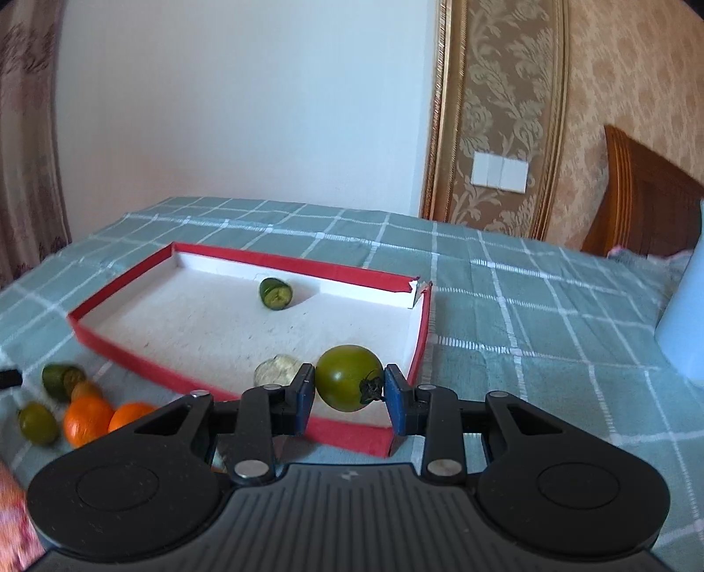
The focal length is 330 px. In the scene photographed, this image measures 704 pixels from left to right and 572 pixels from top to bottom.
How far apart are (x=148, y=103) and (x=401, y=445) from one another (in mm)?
1025

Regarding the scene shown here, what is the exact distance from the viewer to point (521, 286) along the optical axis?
406mm

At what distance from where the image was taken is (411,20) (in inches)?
24.87

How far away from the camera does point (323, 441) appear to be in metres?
0.191

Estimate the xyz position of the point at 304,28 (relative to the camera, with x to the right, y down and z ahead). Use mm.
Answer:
(-116, -689, 641)

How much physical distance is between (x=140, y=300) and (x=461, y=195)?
762mm

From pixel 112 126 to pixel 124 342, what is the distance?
88.3 centimetres

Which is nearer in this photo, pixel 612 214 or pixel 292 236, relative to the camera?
pixel 292 236

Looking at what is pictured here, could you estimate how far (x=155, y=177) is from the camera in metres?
0.811

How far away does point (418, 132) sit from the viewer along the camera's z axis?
794 millimetres

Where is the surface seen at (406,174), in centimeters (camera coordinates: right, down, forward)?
(15.7, -32.9, 85.2)

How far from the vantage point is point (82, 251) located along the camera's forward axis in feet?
1.407

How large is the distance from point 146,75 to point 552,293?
1104 millimetres

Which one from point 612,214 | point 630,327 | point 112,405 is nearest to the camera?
point 112,405

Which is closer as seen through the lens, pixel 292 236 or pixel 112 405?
pixel 112 405

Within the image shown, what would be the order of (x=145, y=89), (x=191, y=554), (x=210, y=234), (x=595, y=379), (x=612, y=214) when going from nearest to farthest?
(x=191, y=554) → (x=595, y=379) → (x=210, y=234) → (x=145, y=89) → (x=612, y=214)

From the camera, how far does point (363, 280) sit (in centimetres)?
33.9

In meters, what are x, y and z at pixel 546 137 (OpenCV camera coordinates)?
(0.543, -0.432, 0.714)

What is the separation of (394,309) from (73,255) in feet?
1.760

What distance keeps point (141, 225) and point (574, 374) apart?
2.337ft

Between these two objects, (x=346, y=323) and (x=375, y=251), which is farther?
(x=375, y=251)

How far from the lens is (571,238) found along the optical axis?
0.916 meters

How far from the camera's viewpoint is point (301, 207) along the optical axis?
0.652 meters
